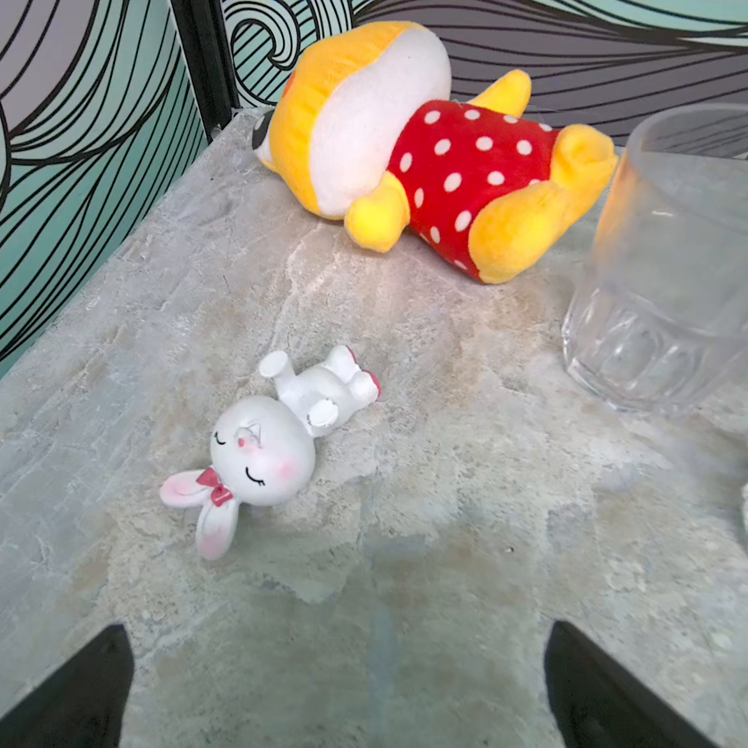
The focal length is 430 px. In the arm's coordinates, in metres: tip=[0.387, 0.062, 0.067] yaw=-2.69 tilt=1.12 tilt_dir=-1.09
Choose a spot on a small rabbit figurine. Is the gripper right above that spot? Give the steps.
Small rabbit figurine: pixel (264, 456)
Going straight down, the gripper lands at: (346, 678)
Gap right in the image: about -0.028 m
Gap up in the image: about 0.060 m
Image right, in the arm's axes = (cos(yaw), sin(yaw)) = (cos(-2.69), sin(-2.69)) = (-0.900, -0.436)
Image up, in the arm's axes = (-sin(yaw), cos(yaw)) = (0.436, -0.900)
Move = gap right * image right + gap up * image up = -0.028 * (-0.900, -0.436) + 0.060 * (0.436, -0.900) = (0.051, -0.042) m
Goal = tip + move = (0.387, 0.062) + (0.051, -0.042) = (0.438, 0.020) m
Distance to move = sqrt(0.051^2 + (-0.042)^2) = 0.066 m
Lined up (within 0.02 m)? 0.066 >= 0.02, so no
